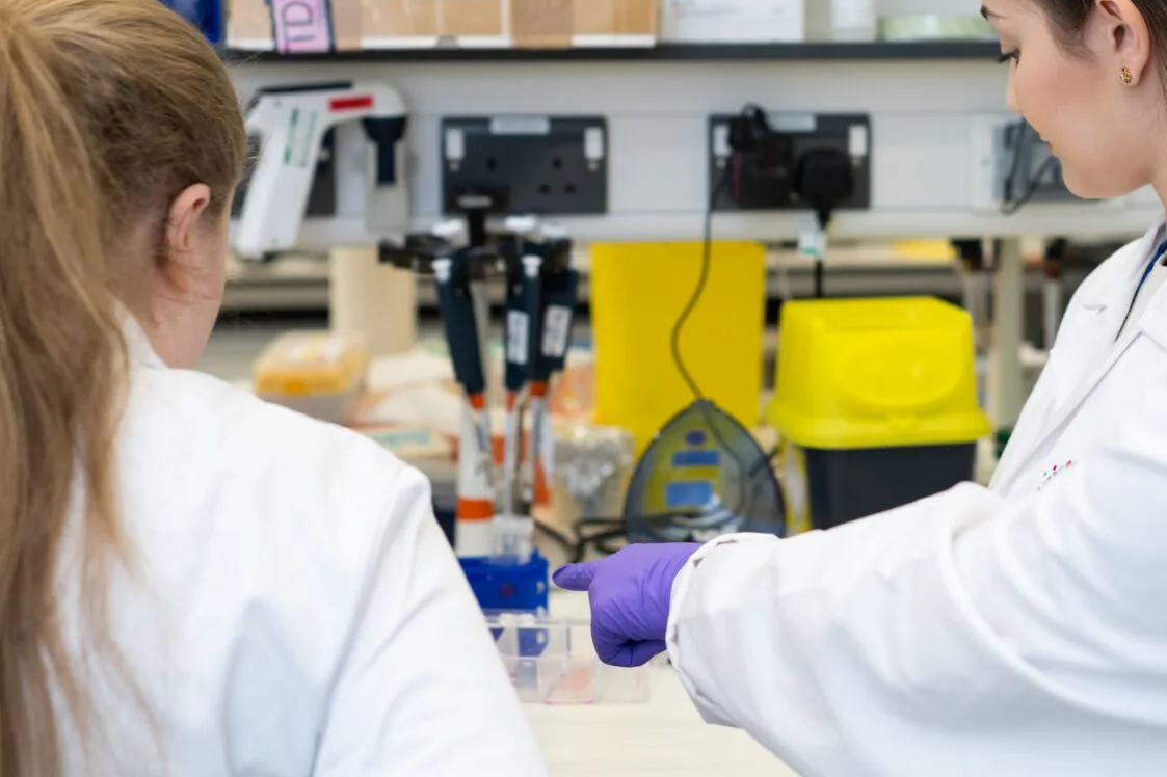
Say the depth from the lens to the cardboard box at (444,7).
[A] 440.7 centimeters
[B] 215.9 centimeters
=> B
